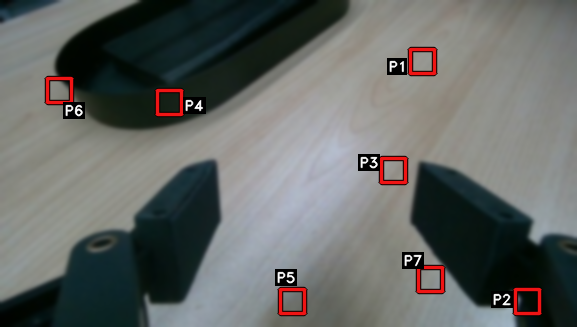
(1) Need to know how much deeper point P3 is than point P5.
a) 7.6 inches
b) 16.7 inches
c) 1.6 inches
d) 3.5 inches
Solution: c
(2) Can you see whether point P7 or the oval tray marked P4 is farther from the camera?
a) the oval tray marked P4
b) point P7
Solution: a
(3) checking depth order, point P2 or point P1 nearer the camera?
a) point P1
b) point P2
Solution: b
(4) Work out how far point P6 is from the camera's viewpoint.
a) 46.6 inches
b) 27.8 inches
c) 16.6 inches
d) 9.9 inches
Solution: d
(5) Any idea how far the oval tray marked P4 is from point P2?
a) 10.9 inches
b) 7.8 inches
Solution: b
